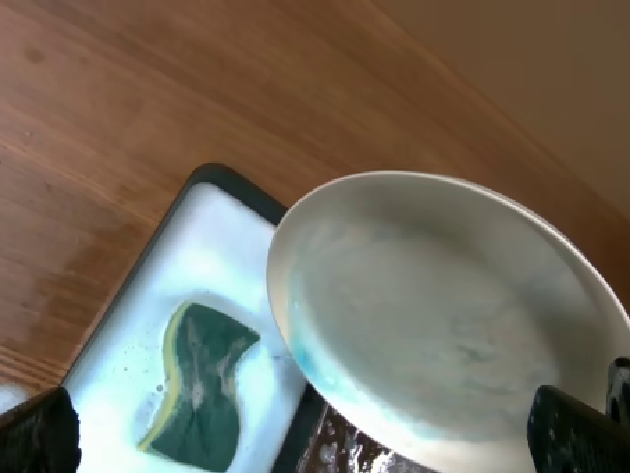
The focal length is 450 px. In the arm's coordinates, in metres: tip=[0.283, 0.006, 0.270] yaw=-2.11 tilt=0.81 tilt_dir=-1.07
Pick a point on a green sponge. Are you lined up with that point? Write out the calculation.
Green sponge: pixel (196, 429)
Spot straight below the gripper: (125, 366)
Offset right in the picture ≈ 0.055 m
Offset up in the picture ≈ -0.047 m
Picture right, in the arm's axes = (cos(yaw), sin(yaw)) = (cos(-2.11), sin(-2.11)) = (-0.513, -0.858)
Picture up, in the arm's axes = (-sin(yaw), cos(yaw)) = (0.858, -0.513)
Move = offset right × picture right + offset up × picture up = 0.055 × (-0.513, -0.858) + (-0.047) × (0.858, -0.513) = (-0.069, -0.023) m
Goal = tip + move = (0.283, 0.006) + (-0.069, -0.023) = (0.214, -0.017) m
Length of the move = √((-0.069)² + (-0.023)²) = 0.073 m
Lined up (within 0.02 m)? 0.073 ≥ 0.02, so no
